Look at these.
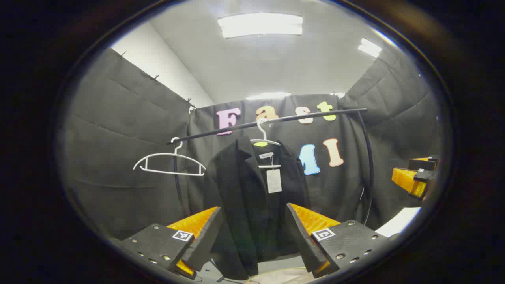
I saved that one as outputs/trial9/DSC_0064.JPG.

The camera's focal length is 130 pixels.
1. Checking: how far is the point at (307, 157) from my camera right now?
approx. 103.2 centimeters
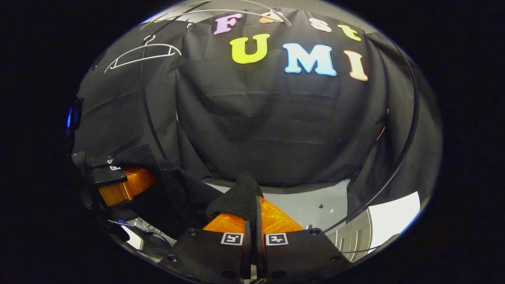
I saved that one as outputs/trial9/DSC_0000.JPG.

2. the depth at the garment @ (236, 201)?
approx. 11.0 centimeters
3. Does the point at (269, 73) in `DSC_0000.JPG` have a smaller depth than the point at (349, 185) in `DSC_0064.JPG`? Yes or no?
yes
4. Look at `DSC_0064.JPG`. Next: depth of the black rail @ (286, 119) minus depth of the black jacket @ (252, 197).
approx. 15.2 centimeters
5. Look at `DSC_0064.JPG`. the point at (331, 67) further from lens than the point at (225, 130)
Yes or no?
yes
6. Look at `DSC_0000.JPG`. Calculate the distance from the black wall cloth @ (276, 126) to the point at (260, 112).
approx. 14.5 centimeters
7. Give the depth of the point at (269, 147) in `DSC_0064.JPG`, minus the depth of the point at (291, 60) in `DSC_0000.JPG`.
-12.8 centimeters
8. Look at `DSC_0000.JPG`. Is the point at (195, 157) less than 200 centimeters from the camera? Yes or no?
yes
